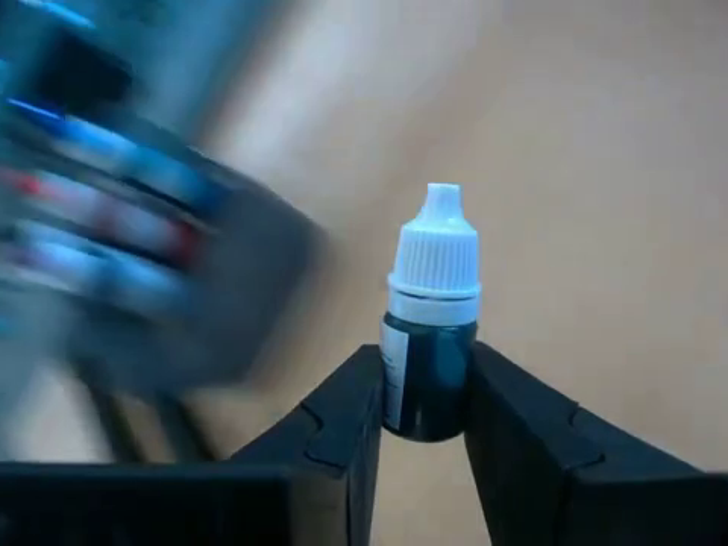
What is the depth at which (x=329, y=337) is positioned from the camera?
29.0 centimetres

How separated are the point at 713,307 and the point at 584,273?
49 mm

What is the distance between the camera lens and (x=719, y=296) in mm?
189

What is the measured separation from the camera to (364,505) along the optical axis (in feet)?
0.25

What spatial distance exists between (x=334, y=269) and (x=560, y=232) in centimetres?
13.3

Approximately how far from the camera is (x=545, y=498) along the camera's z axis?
6.1 centimetres

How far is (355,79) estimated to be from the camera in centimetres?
34.1

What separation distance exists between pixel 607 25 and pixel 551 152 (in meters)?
0.07

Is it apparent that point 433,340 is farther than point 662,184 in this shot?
No

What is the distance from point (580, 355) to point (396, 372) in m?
0.15

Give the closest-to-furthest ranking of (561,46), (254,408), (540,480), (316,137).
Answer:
(540,480), (561,46), (254,408), (316,137)

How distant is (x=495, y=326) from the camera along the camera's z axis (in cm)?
23.6

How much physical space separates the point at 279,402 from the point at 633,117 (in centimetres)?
24.3

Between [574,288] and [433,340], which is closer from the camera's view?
[433,340]

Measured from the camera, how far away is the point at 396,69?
12.64 inches

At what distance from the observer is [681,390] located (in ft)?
0.61

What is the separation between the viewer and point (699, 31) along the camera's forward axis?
0.22 metres

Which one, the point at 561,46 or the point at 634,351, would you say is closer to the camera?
the point at 634,351

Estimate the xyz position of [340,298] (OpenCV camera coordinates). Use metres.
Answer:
(-0.014, 0.015, 0.294)

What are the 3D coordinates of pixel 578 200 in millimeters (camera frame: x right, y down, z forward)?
(100, -34, 230)

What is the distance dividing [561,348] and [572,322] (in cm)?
1.2

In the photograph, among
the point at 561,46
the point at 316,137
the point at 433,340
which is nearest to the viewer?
the point at 433,340

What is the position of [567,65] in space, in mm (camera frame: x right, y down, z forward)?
(104, -106, 252)
